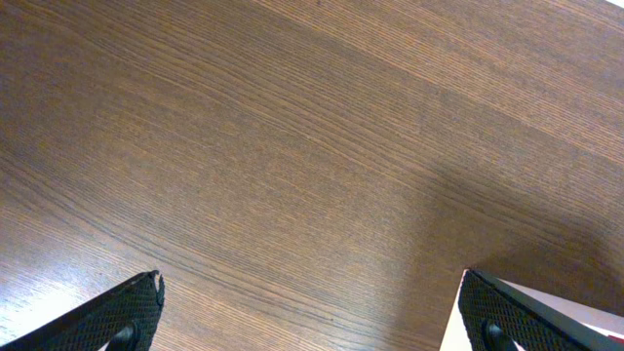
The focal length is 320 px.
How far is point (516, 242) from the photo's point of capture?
1.020ft

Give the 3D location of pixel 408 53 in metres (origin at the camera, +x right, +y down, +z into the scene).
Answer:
(0.094, -0.123, 0.314)

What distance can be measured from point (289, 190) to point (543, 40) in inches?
11.70

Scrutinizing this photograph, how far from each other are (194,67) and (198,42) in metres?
0.026

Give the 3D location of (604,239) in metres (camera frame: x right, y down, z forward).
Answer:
(0.290, 0.062, 0.312)

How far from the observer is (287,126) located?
1.022 feet

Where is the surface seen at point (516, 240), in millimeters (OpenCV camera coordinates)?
(201, 63, 311)

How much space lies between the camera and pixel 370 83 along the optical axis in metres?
0.313

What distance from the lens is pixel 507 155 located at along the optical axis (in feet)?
1.026

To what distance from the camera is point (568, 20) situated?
0.316 m

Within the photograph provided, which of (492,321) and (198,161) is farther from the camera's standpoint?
(198,161)

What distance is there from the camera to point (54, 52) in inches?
12.25

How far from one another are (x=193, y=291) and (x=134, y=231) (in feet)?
0.270

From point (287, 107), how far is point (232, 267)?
0.542 feet

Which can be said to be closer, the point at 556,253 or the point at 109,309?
the point at 109,309

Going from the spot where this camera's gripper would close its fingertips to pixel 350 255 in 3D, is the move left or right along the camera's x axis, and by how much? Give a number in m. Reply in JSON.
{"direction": "right", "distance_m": 0.037}

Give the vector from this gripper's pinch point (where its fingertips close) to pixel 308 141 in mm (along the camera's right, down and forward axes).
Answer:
(-4, -68, 216)

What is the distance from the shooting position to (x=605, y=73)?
1.035 ft

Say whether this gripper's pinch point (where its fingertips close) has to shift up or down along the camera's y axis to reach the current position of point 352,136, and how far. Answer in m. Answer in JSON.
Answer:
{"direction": "up", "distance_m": 0.074}

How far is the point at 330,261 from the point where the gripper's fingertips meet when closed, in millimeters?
220

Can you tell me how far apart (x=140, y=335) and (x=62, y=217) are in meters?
0.299

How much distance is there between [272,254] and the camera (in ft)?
1.013

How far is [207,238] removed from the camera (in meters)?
0.308

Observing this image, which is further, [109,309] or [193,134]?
[193,134]

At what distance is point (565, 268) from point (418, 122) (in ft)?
0.677
